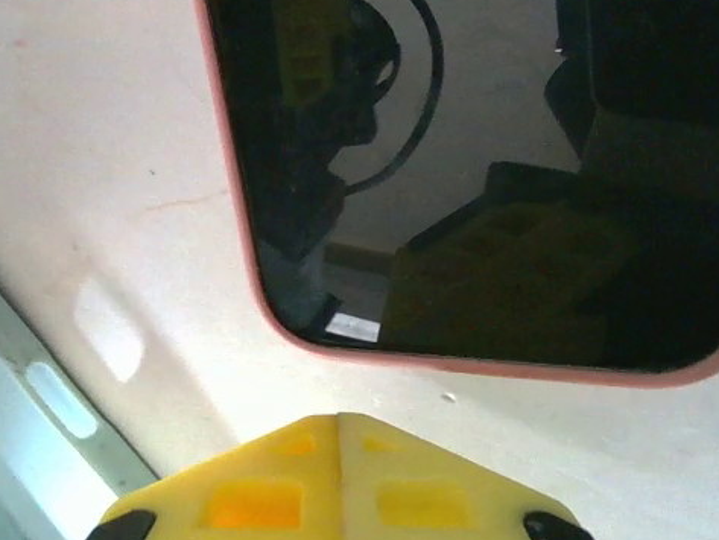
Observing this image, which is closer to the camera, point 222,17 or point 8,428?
point 222,17

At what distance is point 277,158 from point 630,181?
0.053m

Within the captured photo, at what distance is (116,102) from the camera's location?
115mm

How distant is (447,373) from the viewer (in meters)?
0.106

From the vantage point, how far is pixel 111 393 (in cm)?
14.5

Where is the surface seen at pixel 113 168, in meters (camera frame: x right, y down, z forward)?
(-0.051, -0.021, 0.121)

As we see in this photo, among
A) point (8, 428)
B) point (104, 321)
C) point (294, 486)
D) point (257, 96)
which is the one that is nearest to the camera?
point (294, 486)

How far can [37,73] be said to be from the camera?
12.2cm

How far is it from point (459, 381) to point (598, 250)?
0.035 m

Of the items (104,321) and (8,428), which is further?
(8,428)

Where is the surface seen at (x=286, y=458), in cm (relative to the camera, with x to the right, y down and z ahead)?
(-1.0, 2.4, 7.8)

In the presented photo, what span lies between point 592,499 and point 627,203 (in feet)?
0.171

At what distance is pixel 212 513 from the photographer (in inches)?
2.74

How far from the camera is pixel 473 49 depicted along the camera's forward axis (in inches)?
3.34

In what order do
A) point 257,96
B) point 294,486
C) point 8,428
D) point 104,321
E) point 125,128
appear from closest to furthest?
point 294,486 < point 257,96 < point 125,128 < point 104,321 < point 8,428

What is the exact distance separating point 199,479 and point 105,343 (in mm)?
79

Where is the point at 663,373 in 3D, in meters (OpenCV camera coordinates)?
(0.041, 0.014, 0.083)

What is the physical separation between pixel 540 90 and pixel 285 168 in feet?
0.134

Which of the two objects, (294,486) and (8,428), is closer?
(294,486)

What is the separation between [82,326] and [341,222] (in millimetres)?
80

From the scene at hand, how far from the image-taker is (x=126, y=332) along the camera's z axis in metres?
0.136

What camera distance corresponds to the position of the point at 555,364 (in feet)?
0.289

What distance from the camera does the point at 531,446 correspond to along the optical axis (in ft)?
0.340
